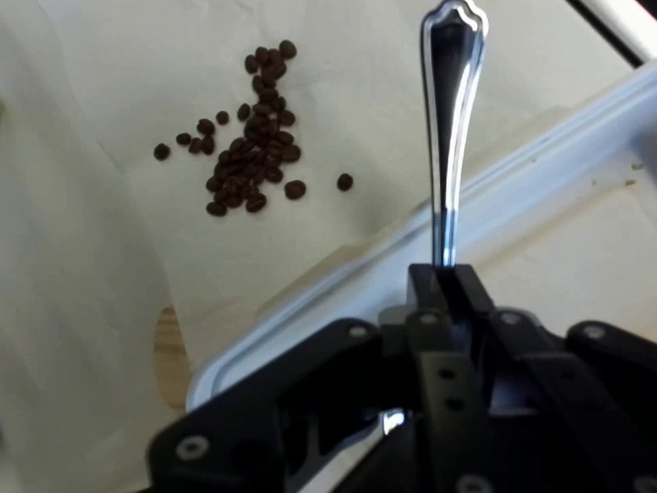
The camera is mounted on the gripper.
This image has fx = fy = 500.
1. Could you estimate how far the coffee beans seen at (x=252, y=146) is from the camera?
It's 28 centimeters away.
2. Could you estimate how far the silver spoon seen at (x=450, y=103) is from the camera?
It's 14 centimeters away.
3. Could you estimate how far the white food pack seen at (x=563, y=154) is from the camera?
It's 18 centimeters away.
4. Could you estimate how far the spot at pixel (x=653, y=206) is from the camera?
It's 21 centimeters away.
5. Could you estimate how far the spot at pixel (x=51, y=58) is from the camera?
It's 32 centimeters away.
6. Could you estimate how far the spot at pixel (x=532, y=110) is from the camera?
It's 23 centimeters away.
